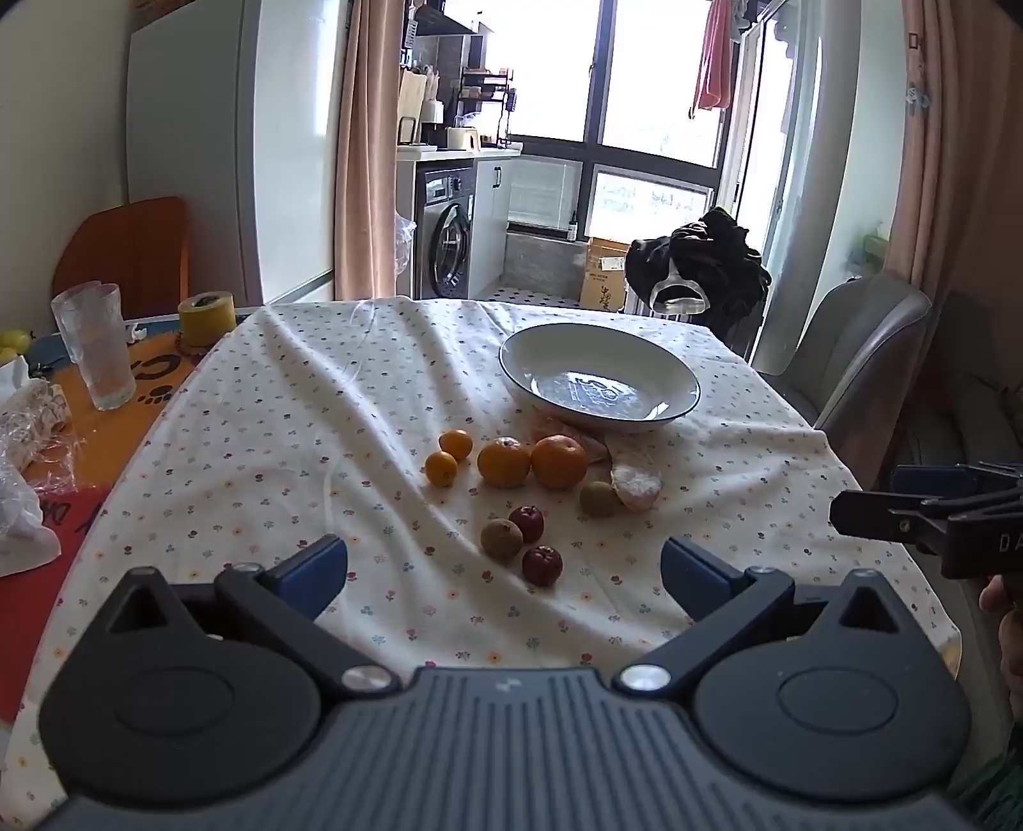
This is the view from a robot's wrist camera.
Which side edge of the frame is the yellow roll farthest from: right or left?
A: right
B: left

A

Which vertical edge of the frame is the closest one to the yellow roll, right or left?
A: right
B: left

B

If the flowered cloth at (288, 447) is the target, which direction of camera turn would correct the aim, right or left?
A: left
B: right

A

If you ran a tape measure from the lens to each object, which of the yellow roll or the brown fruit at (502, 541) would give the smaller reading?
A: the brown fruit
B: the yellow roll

A

